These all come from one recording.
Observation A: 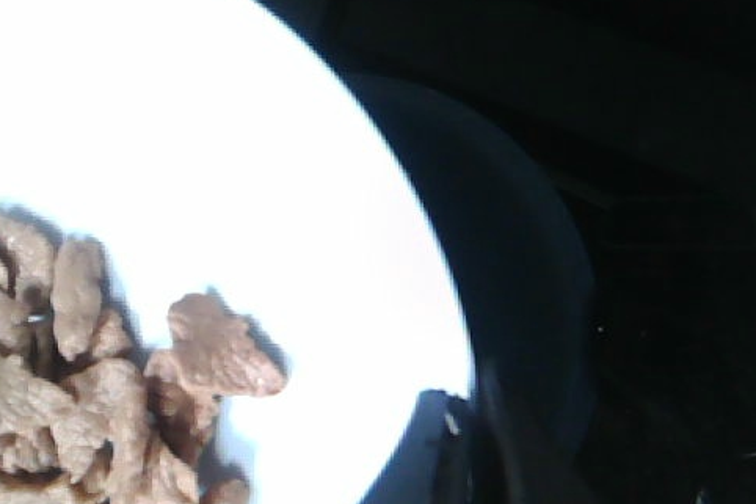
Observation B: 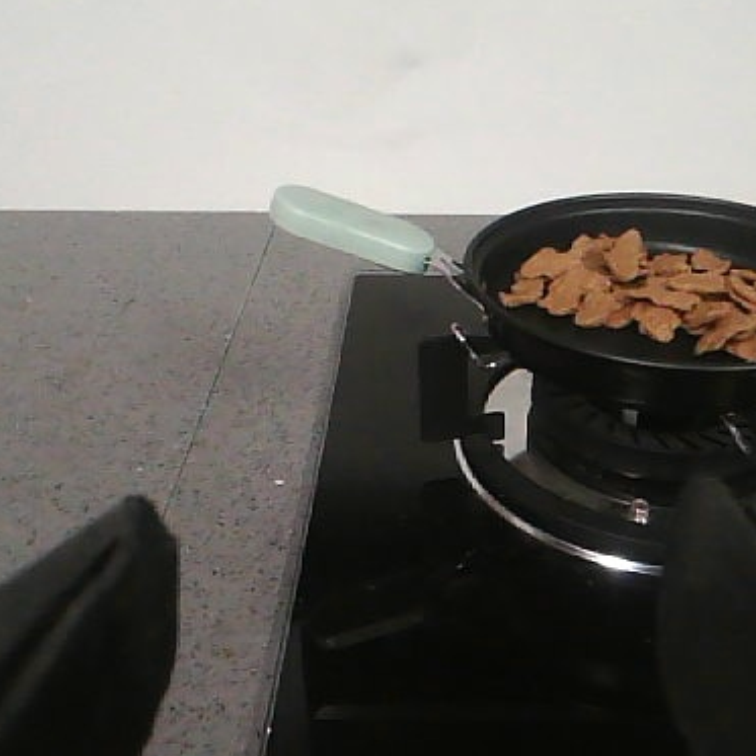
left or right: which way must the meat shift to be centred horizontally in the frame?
left
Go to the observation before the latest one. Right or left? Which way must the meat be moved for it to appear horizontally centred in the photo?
right
